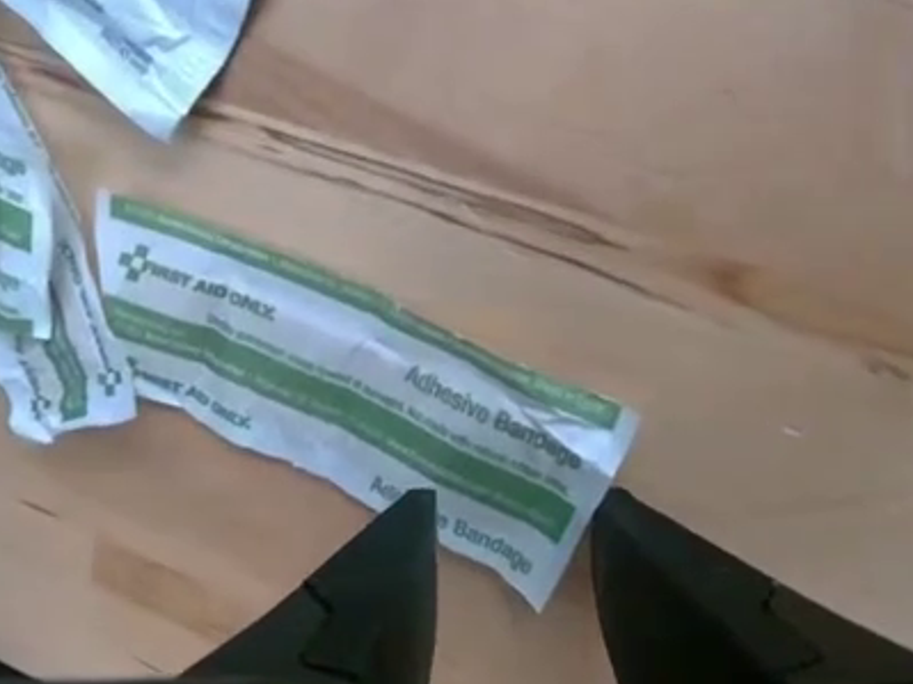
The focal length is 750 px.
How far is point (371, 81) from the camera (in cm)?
9.4
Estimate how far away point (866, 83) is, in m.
0.08
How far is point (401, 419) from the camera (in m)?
0.11
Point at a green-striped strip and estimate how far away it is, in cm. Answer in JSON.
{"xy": [188, 342], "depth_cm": 11.6}
